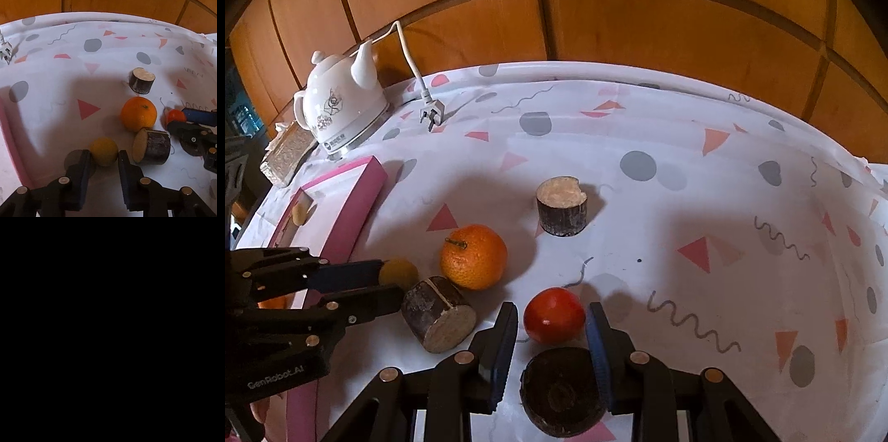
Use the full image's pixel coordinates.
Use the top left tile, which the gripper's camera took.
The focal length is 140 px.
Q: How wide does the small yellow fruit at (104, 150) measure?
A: roughly 24 millimeters
